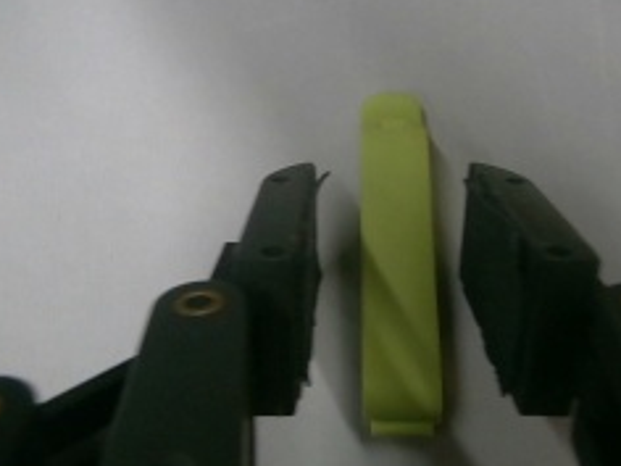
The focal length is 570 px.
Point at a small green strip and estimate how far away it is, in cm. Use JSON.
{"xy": [403, 404], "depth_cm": 9.3}
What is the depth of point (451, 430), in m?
0.10
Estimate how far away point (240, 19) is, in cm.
13.7
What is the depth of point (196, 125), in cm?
12.6
